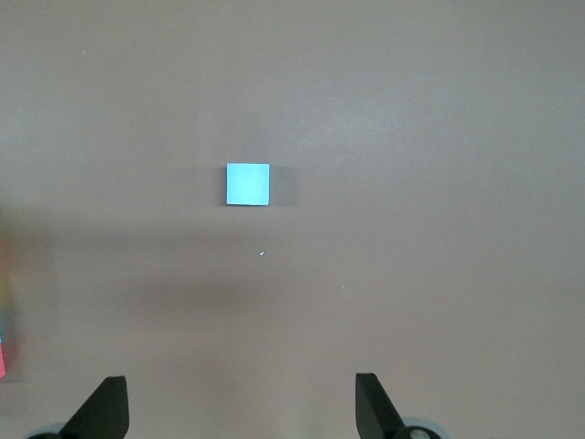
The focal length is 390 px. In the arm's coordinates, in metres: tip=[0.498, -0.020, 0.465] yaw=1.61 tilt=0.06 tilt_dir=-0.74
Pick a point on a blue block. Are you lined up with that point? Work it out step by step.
Blue block: at (248, 184)
Going straight down, the gripper lands at: (270, 230)
Error right in the image ≈ -0.030 m
Error up in the image ≈ 0.075 m
Image right, in the arm's axes = (cos(yaw), sin(yaw)) = (cos(1.61), sin(1.61)) = (-0.039, 0.999)
Image up, in the arm's axes = (-sin(yaw), cos(yaw)) = (-0.999, -0.039)
Move = error right · image right + error up · image up = -0.030 · (-0.039, 0.999) + 0.075 · (-0.999, -0.039) = (-0.074, -0.033) m
New position = tip + move = (0.498, -0.020) + (-0.074, -0.033) = (0.424, -0.053) m
Distance to move = √((-0.074)² + (-0.033)²) = 0.081 m
Lined up (within 0.02 m)? 0.081 ≥ 0.02, so no
